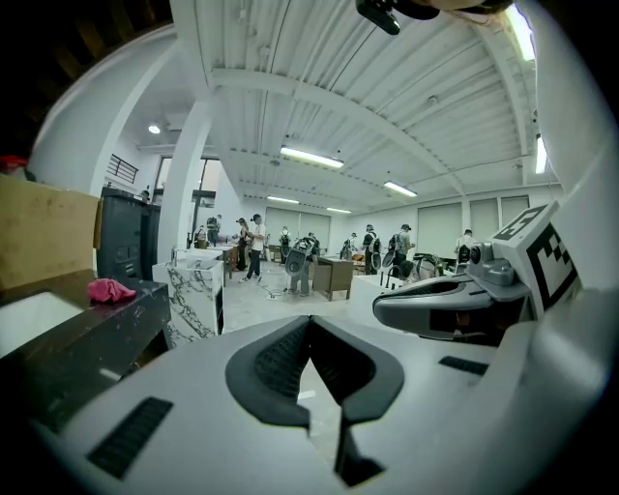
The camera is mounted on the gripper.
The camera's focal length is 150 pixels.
Tell me the distance between the camera and point 367,302. Give it in m. -> Roughly 2.03 m.
In terms of distance from the camera, by what margin does point 316,180 exceed point 250,287? Give it in m. -> Roughly 1.28 m.
Roughly how far is point 315,288 from point 438,278 in the actual scene? Give it in m. -> Roughly 2.64 m.
Which is at a greater distance from the camera, point 438,278 or point 356,151? -> Point 356,151.
